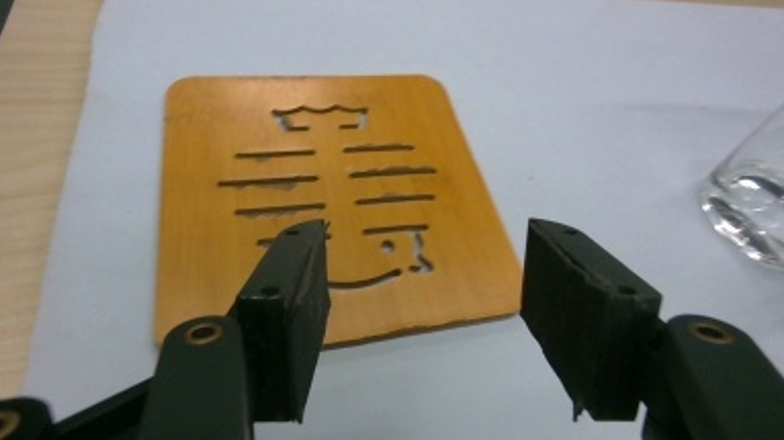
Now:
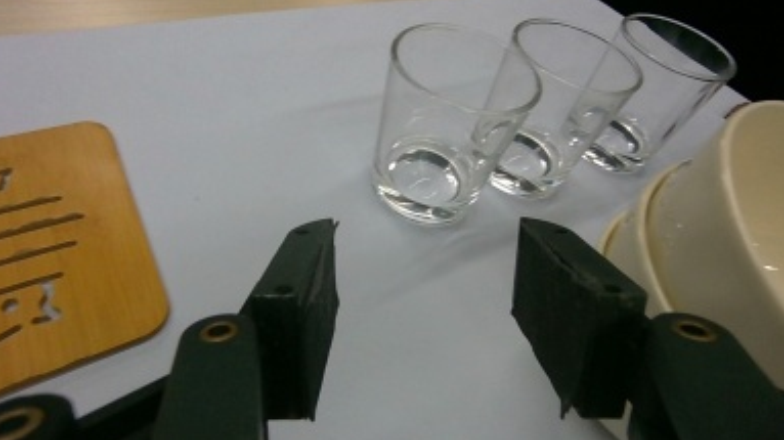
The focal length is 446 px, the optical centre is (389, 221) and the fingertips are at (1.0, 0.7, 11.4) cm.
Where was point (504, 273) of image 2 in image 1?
out of view
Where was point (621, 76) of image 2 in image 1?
out of view
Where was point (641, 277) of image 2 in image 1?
out of view
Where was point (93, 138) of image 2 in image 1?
[431, 93]
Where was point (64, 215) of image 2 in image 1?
[419, 167]
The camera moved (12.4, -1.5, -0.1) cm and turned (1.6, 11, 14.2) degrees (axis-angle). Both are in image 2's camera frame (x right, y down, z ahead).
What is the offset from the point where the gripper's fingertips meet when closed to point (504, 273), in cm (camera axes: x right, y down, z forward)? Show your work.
Same point in image 1: out of view, so can't triangulate
Depth ≈ 24.4 cm
Right of the camera = (x − centre x) × depth / focal length = (504 − 389) × 24.4 / 446 = 6.3 cm
Down from the camera = (y − centre y) × depth / focal length = (273 − 221) × 24.4 / 446 = 2.8 cm
From the fingertips = (right, down, depth) − fingertips = (6.3, 2.8, 24.4) − (1.0, 0.7, 11.4) = (5.3, 2.1, 13.0) cm
Would closing now pinch that exact spot? no
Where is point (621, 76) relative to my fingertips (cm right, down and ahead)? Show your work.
Same point in image 1: out of view, so can't triangulate
Depth ≈ 25.3 cm
Right of the camera ≈ 13.3 cm
Down from the camera ≈ -8.3 cm
From the fingertips = (right, down, depth) − fingertips = (13.3, -8.3, 25.3) − (1.0, 0.7, 11.4) = (12.3, -9.0, 13.9) cm
Would closing now pinch that exact spot? no
